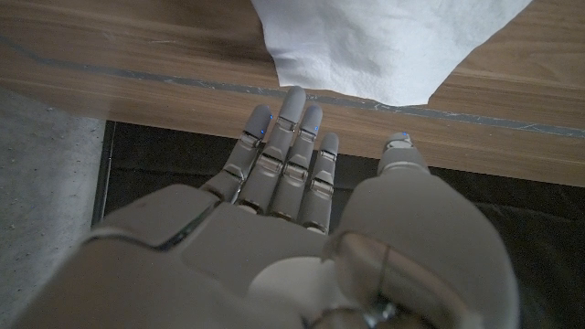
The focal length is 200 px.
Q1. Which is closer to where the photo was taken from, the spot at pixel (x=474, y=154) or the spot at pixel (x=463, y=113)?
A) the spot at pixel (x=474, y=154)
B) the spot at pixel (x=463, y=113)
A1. B

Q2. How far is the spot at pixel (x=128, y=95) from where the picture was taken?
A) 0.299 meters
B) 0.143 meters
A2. A

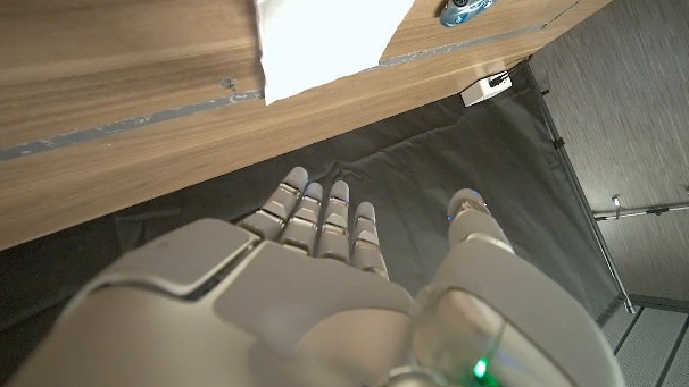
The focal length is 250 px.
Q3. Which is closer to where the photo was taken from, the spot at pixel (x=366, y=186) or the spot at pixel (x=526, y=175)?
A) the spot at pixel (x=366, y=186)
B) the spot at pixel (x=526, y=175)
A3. A

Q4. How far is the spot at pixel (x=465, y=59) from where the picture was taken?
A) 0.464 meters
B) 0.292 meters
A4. A

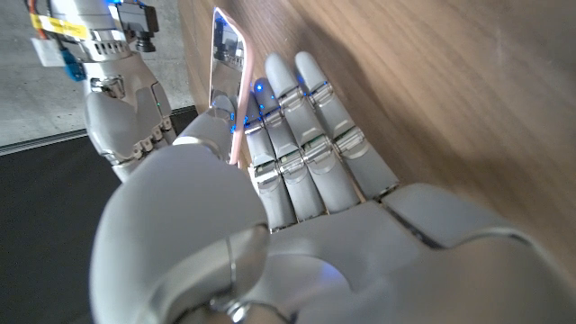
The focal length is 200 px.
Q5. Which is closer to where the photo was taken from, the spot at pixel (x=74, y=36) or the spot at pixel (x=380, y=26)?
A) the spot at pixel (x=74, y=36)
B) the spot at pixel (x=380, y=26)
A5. B

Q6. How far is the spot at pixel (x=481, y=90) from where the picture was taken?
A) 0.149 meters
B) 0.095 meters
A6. B

